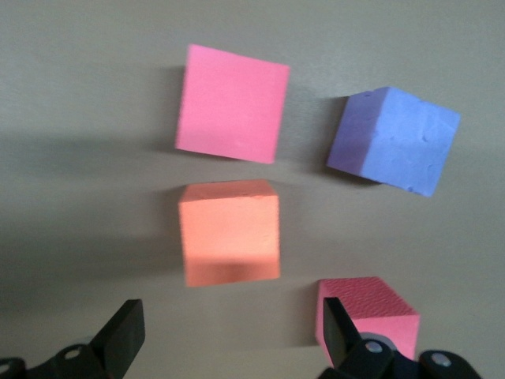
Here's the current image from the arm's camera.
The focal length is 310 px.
> Would shifting the red cube @ (x=371, y=312) a little to the right in the picture bring it closer to the orange cube @ (x=230, y=232) there?
no
> If a grasp were aimed at the exact centre of this view, on which side of the purple cube @ (x=394, y=142) would the gripper close, left or right?
left
> If the purple cube @ (x=394, y=142) and the orange cube @ (x=230, y=232) swapped places, which way would the orange cube @ (x=230, y=232) have to move across the image, right or left?
right
